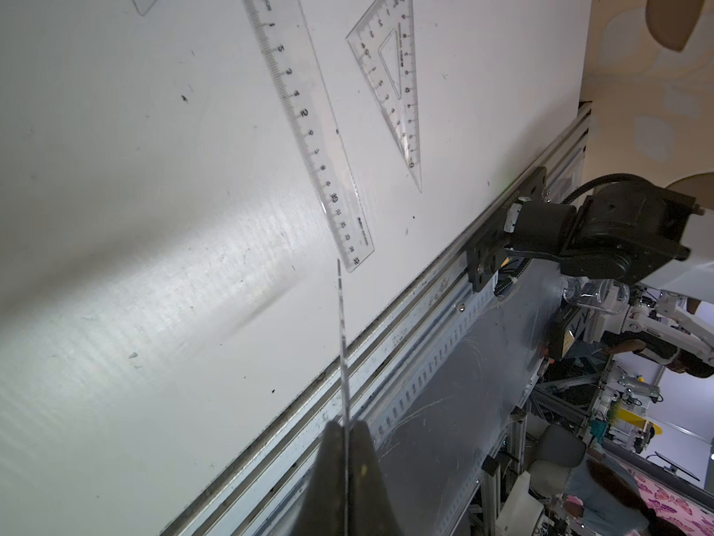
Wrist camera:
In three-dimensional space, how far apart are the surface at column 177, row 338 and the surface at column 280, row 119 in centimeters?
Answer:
Approximately 12.0 centimetres
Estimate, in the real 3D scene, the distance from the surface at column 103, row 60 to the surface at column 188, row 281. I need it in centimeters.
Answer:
Approximately 8.8 centimetres
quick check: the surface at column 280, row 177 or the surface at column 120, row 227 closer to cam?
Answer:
The surface at column 120, row 227
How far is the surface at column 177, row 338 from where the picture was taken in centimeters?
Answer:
Approximately 15.0 centimetres
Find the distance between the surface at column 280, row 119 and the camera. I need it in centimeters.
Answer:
Approximately 15.8 centimetres
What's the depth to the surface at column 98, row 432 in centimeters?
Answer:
Approximately 13.7 centimetres
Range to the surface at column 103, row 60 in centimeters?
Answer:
Approximately 10.7 centimetres
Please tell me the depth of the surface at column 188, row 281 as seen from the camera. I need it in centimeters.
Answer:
Approximately 14.7 centimetres
